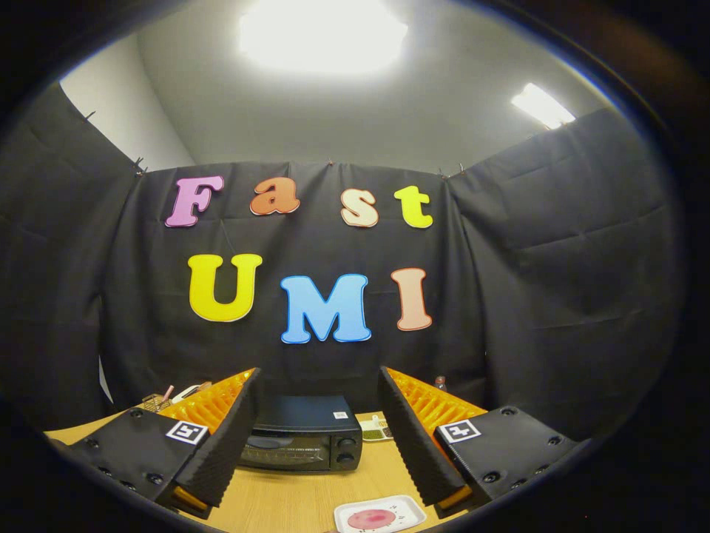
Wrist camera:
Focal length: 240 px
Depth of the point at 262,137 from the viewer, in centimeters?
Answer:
~220.0 cm
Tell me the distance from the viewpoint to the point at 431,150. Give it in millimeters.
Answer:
~2339 mm
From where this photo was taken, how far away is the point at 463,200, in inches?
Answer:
~48.7 in
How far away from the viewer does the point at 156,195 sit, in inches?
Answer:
~36.0 in
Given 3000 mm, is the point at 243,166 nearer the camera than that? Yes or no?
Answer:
yes
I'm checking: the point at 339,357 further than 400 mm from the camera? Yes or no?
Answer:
yes
